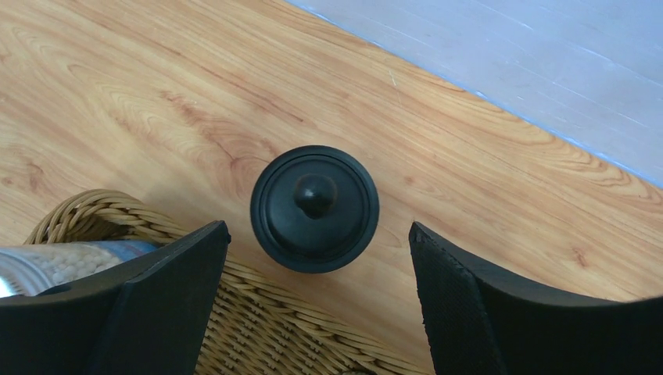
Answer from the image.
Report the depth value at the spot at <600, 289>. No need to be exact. 263 mm
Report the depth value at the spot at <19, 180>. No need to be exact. 265 mm
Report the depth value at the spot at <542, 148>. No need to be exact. 286 mm
